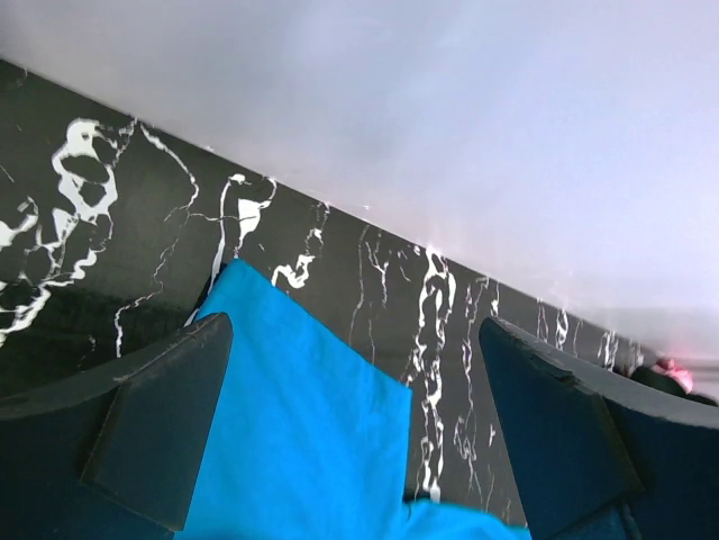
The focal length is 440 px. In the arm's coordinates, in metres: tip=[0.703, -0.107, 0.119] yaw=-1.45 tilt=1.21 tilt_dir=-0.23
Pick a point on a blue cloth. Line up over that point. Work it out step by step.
Blue cloth: at (306, 458)
Spot straight below the gripper: (227, 340)
Error right in the image: about 0.049 m
Error up in the image: about -0.061 m
Image right, in the arm's axes = (cos(yaw), sin(yaw)) = (cos(-1.45), sin(-1.45)) = (0.121, -0.993)
Image up, in the arm's axes = (-sin(yaw), cos(yaw)) = (0.993, 0.121)
Move = error right * image right + error up * image up = 0.049 * (0.121, -0.993) + (-0.061) * (0.993, 0.121) = (-0.055, -0.056) m
New position = tip + move = (0.703, -0.107) + (-0.055, -0.056) = (0.648, -0.163) m
Length of the move = sqrt((-0.055)^2 + (-0.056)^2) = 0.078 m
Lined up before the move (within 0.02 m)? 0.078 >= 0.02, so no
